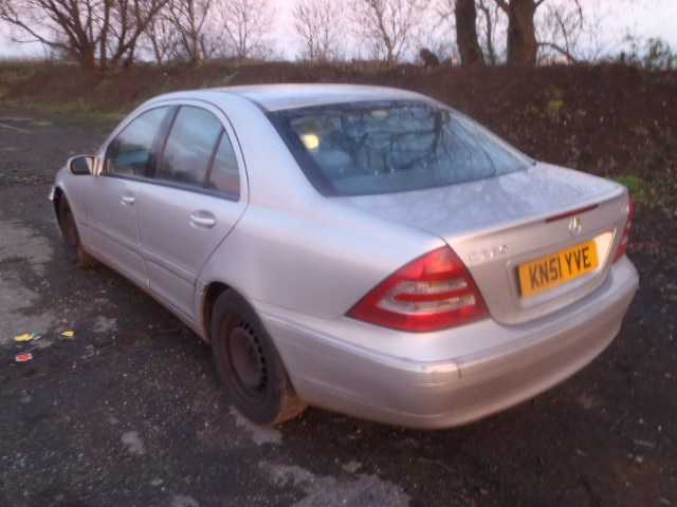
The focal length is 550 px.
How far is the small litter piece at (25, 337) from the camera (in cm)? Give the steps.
Endpoints: (14, 338), (40, 336)
Actual size ≈ 15.3 cm
Size in pixels = √((40 − 14)² + (338 − 336)²) = 26 px
Distance = focal length × actual size ÷ size in pixels = 550 × 15.3 ÷ 26 = 323.7 cm
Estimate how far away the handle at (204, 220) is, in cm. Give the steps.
Endpoints: (189, 217), (216, 221)
Actual size ≈ 11.5 cm
Size in pixels = √((216 − 189)² + (221 − 217)²) = 27 px
Distance = focal length × actual size ÷ size in pixels = 550 × 11.5 ÷ 27 = 234.3 cm
